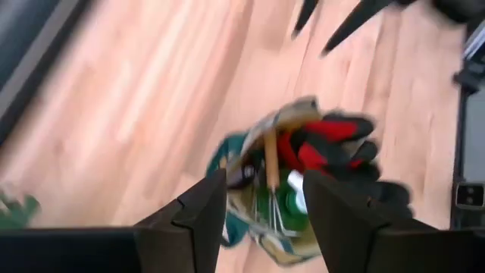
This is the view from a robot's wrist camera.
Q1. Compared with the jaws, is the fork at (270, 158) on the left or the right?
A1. The answer is right.

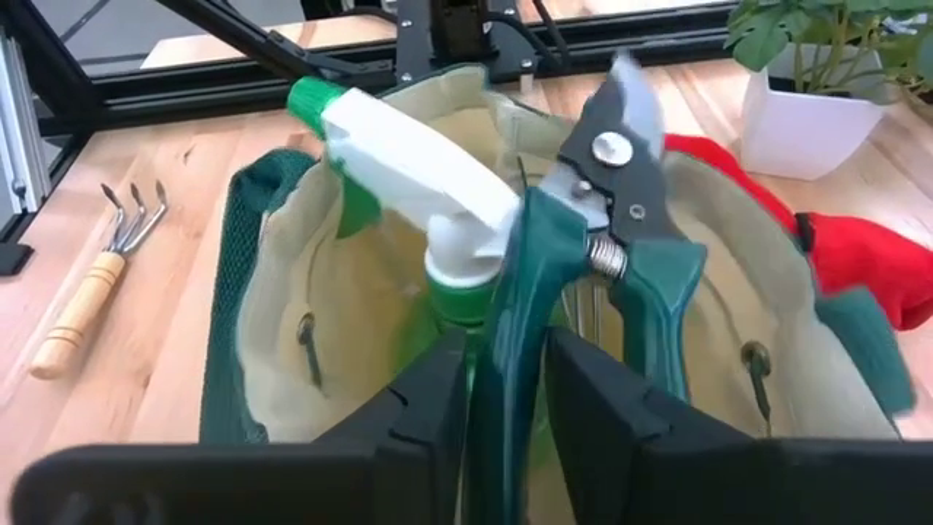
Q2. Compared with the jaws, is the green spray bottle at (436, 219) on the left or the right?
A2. The answer is left.

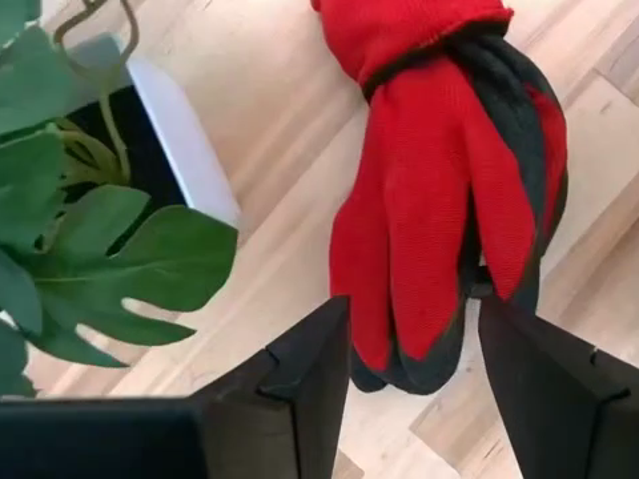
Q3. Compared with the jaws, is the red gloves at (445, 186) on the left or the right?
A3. The answer is right.

